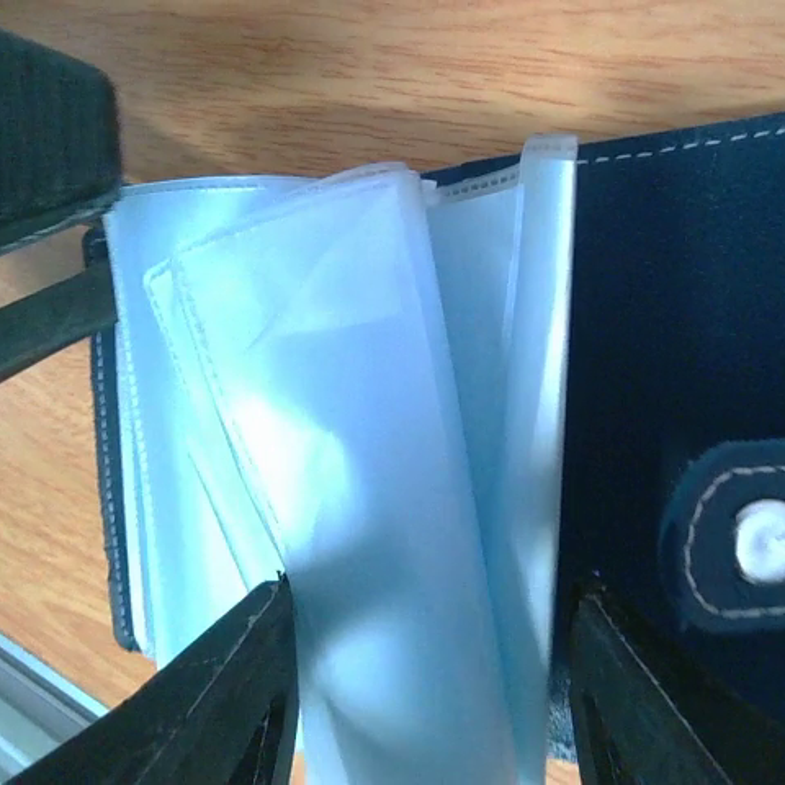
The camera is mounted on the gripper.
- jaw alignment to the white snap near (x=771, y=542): 3.7 centimetres right, 2.6 centimetres up
